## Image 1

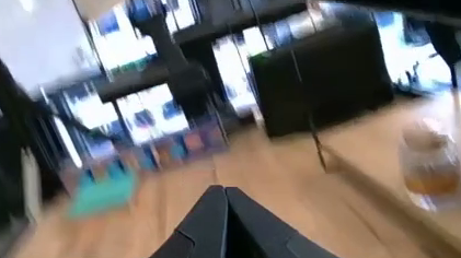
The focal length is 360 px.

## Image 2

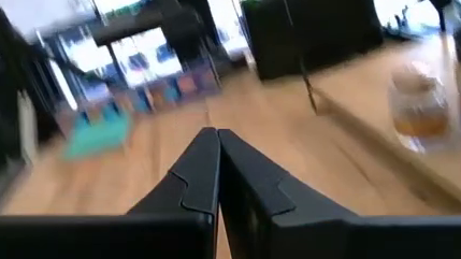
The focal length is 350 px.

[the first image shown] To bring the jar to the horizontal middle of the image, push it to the left.
